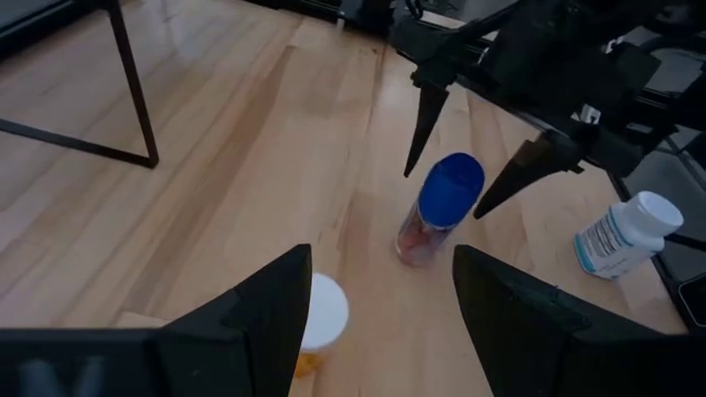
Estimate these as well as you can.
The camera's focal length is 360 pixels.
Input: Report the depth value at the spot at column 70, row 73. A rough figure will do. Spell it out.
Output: Thirty-eight centimetres.
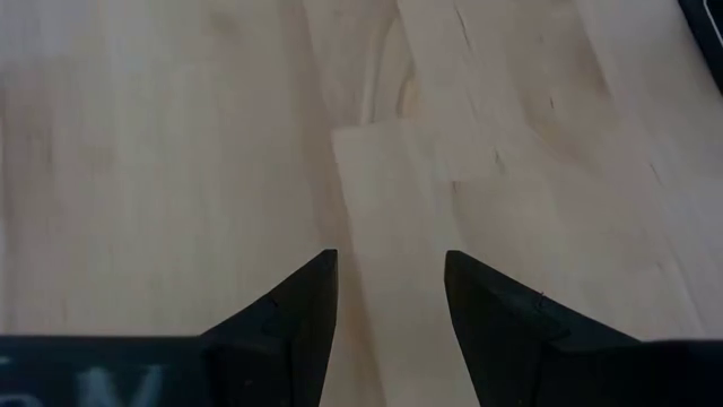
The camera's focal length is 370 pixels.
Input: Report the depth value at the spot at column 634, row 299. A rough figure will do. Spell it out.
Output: Sixteen centimetres.
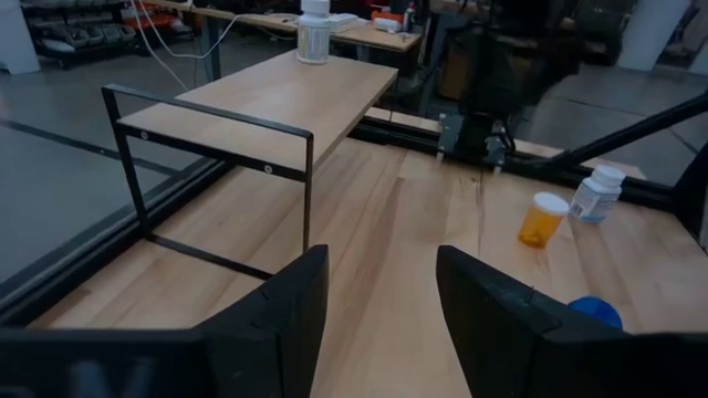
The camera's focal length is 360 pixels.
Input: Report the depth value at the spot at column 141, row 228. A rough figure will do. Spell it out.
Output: Forty-one centimetres.
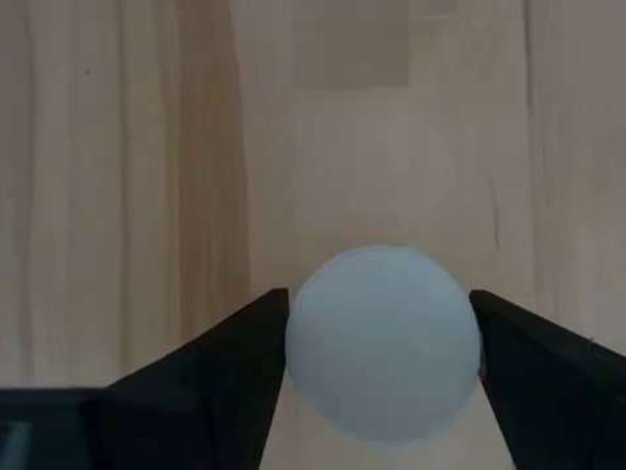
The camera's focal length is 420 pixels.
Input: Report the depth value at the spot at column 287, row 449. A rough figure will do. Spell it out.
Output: Sixteen centimetres.
